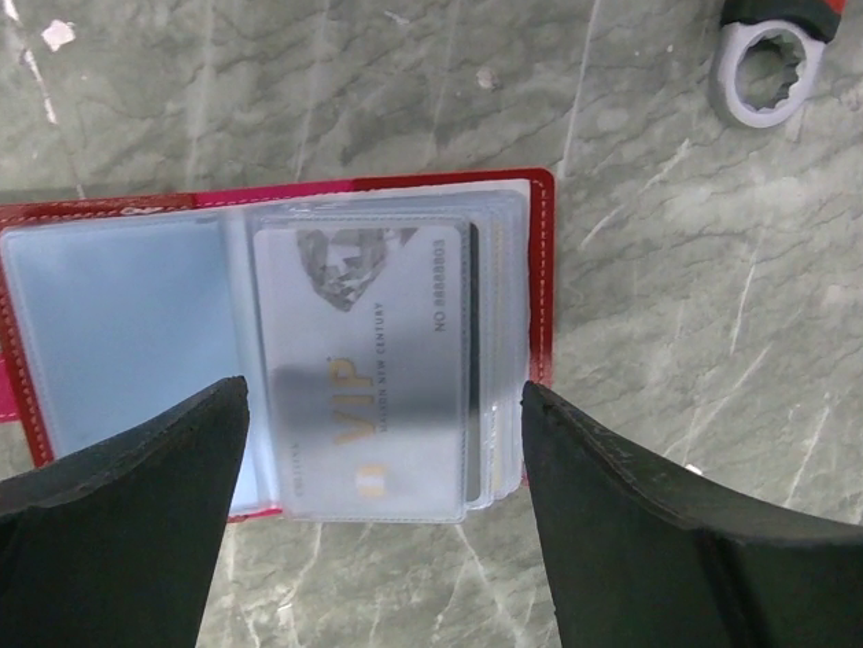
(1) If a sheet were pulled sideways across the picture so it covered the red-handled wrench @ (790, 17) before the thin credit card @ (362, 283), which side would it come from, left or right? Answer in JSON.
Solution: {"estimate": "right"}
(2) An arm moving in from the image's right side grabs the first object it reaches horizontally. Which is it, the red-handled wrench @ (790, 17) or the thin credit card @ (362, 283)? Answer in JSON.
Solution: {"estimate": "the red-handled wrench"}
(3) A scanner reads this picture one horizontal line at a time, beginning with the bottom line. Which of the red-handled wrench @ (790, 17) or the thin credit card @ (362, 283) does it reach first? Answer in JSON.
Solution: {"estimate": "the thin credit card"}
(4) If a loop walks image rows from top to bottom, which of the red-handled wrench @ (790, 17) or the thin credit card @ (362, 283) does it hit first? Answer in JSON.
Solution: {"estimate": "the red-handled wrench"}
